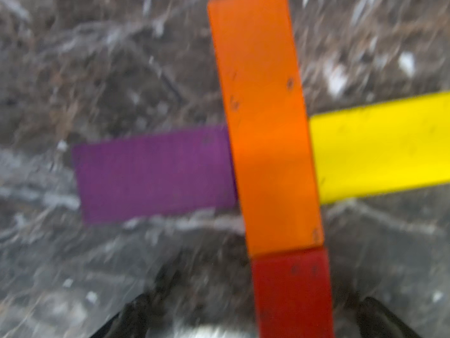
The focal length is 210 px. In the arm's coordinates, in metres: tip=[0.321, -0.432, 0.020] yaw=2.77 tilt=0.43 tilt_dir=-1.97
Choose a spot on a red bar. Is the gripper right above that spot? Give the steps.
Red bar: pixel (292, 314)
Spot straight below the gripper: (249, 305)
Offset right in the picture: about 0.017 m
Offset up in the picture: about 0.006 m (measured in the arm's xy plane; from this camera angle, the point appears below the landing spot)
Picture right, in the arm's axes = (cos(yaw), sin(yaw)) = (cos(2.77), sin(2.77)) = (-0.932, 0.363)
Picture up, in the arm's axes = (-sin(yaw), cos(yaw)) = (-0.363, -0.932)
Move = offset right * picture right + offset up * picture up = 0.017 * (-0.932, 0.363) + 0.006 * (-0.363, -0.932) = (-0.018, 0.001) m
Target = tip + move = (0.321, -0.432) + (-0.018, 0.001) = (0.303, -0.431) m
Length of the move = sqrt((-0.018)^2 + 0.001^2) = 0.018 m
Lined up (within 0.02 m)? 0.018 < 0.02, so yes
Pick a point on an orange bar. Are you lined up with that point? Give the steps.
Orange bar: pixel (265, 133)
Spot straight below the gripper: (249, 305)
Offset right in the picture: about 0.006 m
Offset up in the picture: about 0.069 m
Picture right, in the arm's axes = (cos(yaw), sin(yaw)) = (cos(2.77), sin(2.77)) = (-0.932, 0.363)
Picture up, in the arm's axes = (-sin(yaw), cos(yaw)) = (-0.363, -0.932)
Move = offset right * picture right + offset up * picture up = 0.006 * (-0.932, 0.363) + 0.069 * (-0.363, -0.932) = (-0.031, -0.062) m
Target = tip + move = (0.321, -0.432) + (-0.031, -0.062) = (0.290, -0.494) m
Length of the move = sqrt((-0.031)^2 + (-0.062)^2) = 0.069 m
Lined up (within 0.02 m)? 0.069 >= 0.02, so no
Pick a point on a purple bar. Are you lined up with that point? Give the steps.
Purple bar: pixel (153, 172)
Spot straight below the gripper: (249, 305)
Offset right in the picture: about -0.035 m
Offset up in the picture: about 0.056 m
Picture right, in the arm's axes = (cos(yaw), sin(yaw)) = (cos(2.77), sin(2.77)) = (-0.932, 0.363)
Picture up, in the arm's axes = (-sin(yaw), cos(yaw)) = (-0.363, -0.932)
Move = offset right * picture right + offset up * picture up = -0.035 * (-0.932, 0.363) + 0.056 * (-0.363, -0.932) = (0.012, -0.065) m
Target = tip + move = (0.321, -0.432) + (0.012, -0.065) = (0.333, -0.497) m
Length of the move = sqrt(0.012^2 + (-0.065)^2) = 0.066 m
Lined up (within 0.02 m)? 0.066 >= 0.02, so no
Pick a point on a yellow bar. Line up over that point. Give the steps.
Yellow bar: pixel (395, 143)
Spot straight below the gripper: (249, 305)
Offset right in the picture: about 0.053 m
Offset up in the picture: about 0.066 m
Picture right, in the arm's axes = (cos(yaw), sin(yaw)) = (cos(2.77), sin(2.77)) = (-0.932, 0.363)
Picture up, in the arm's axes = (-sin(yaw), cos(yaw)) = (-0.363, -0.932)
Move = offset right * picture right + offset up * picture up = 0.053 * (-0.932, 0.363) + 0.066 * (-0.363, -0.932) = (-0.073, -0.042) m
Target = tip + move = (0.321, -0.432) + (-0.073, -0.042) = (0.248, -0.474) m
Length of the move = sqrt((-0.073)^2 + (-0.042)^2) = 0.084 m
Lined up to begin with (within 0.02 m)? 0.084 >= 0.02, so no
